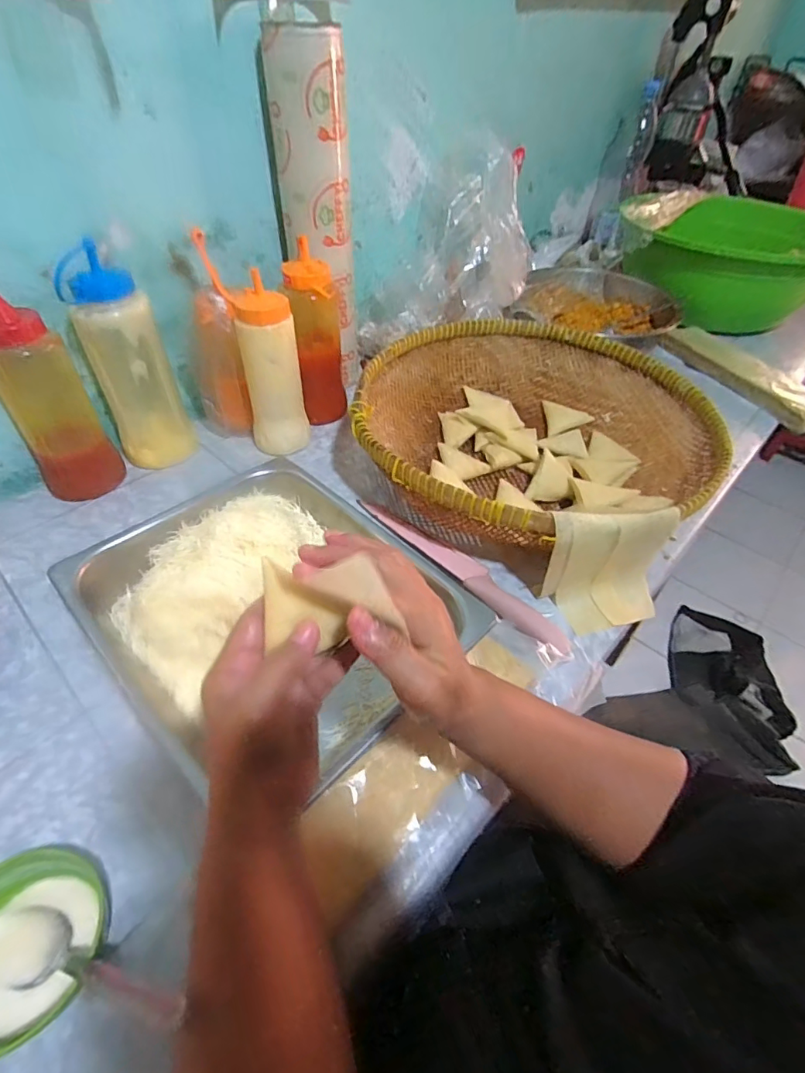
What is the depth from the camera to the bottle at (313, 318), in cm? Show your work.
Opposite edges: (299, 236), (334, 422)
Real size parallel to the image plane ~ 25.3 cm
Apparent size = sqrt((334 - 299)**2 + (422 - 236)**2) = 189 px
Focal length ~ 500 px
Distance = focal length * real size / apparent size = 500 * 25.3 / 189 = 66.9 cm
